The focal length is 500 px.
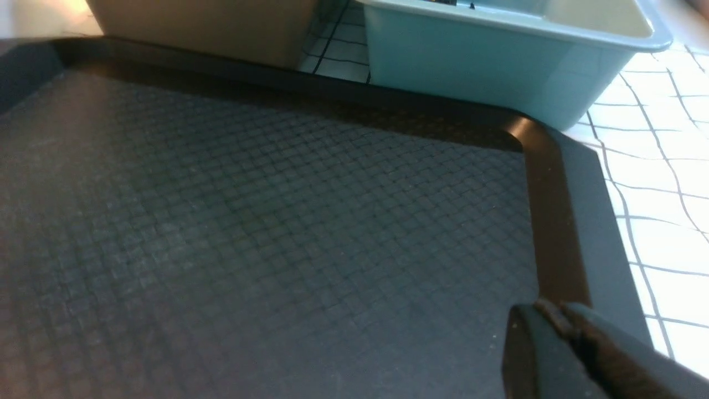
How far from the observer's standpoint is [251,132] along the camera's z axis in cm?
34.6

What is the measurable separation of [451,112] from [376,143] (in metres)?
0.064

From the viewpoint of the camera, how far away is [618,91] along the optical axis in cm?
42.0

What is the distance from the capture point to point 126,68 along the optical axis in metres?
0.393

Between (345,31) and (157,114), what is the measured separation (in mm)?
206

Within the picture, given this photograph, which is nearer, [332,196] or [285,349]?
[285,349]

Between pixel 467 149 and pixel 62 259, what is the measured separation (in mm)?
251

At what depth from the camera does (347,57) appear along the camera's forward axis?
442 mm

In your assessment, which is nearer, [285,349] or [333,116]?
[285,349]

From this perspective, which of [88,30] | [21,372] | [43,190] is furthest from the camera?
[88,30]

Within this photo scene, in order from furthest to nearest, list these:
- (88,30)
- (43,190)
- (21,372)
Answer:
(88,30), (43,190), (21,372)

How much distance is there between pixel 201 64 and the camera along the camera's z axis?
0.375 metres

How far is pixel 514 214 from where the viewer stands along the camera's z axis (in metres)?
0.299

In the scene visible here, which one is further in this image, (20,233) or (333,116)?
(333,116)

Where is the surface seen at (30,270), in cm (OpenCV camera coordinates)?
(-16.7, 3.1, 25.2)

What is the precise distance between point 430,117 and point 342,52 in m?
0.127

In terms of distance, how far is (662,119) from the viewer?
389 mm

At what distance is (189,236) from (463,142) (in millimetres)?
191

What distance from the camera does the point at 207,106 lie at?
365mm

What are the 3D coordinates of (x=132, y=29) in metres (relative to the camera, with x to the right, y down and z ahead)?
(-0.169, -0.131, 0.369)

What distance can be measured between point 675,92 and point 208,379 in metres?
0.430

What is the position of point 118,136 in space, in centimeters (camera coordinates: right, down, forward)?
(-16.2, -4.8, 33.4)

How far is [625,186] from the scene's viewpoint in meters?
0.325
